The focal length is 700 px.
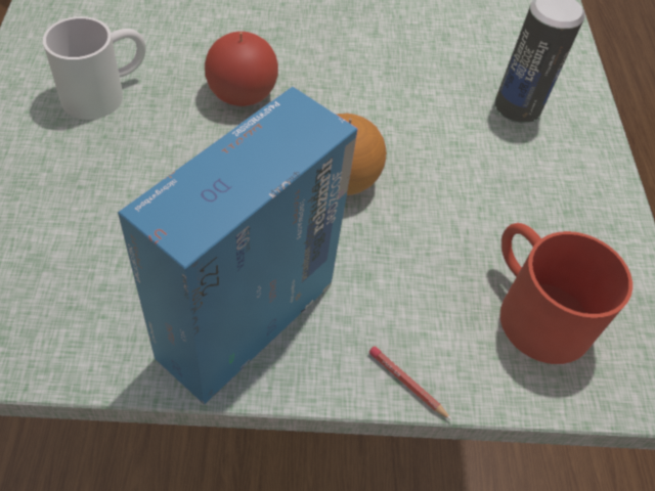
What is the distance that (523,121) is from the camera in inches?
30.86

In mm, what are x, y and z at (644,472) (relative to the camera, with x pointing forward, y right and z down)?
(1398, 613, 440)

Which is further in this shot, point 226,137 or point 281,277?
point 281,277

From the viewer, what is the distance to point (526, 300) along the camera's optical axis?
58.4 cm

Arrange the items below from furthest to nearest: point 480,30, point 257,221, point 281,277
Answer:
point 480,30
point 281,277
point 257,221

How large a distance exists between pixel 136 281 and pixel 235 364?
4.91 inches

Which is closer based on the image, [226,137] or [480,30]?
[226,137]

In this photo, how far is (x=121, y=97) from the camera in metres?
0.756

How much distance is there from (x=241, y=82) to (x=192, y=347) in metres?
0.332

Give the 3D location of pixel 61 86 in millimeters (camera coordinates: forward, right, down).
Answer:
(710, -273, -164)

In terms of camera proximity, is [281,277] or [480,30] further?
[480,30]

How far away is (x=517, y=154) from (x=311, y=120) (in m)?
0.351

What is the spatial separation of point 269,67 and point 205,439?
0.857m

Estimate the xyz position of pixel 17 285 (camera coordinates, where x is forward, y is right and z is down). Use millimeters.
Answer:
(616, -277, 36)

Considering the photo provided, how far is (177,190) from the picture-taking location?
0.438 meters

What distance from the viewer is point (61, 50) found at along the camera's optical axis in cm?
72.8

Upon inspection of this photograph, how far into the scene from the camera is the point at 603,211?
2.382 ft

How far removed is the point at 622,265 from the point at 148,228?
15.22 inches

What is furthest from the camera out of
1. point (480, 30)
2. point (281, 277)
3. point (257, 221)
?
point (480, 30)

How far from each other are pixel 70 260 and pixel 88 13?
36.5 centimetres

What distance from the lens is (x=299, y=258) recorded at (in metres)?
0.541

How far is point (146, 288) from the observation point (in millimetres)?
480

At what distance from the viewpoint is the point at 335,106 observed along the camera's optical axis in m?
0.783
